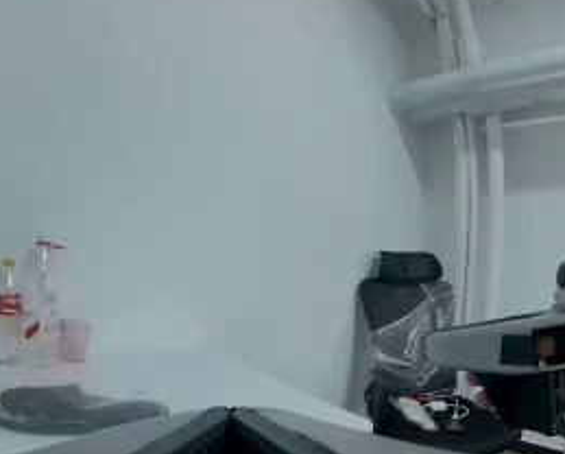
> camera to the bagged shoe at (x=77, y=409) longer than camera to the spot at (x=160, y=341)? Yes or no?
no
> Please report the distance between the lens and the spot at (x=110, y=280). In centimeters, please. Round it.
77 cm
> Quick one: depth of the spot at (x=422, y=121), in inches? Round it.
88 in
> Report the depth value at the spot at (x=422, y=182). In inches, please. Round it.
89 in
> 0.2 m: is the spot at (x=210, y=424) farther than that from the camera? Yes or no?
no
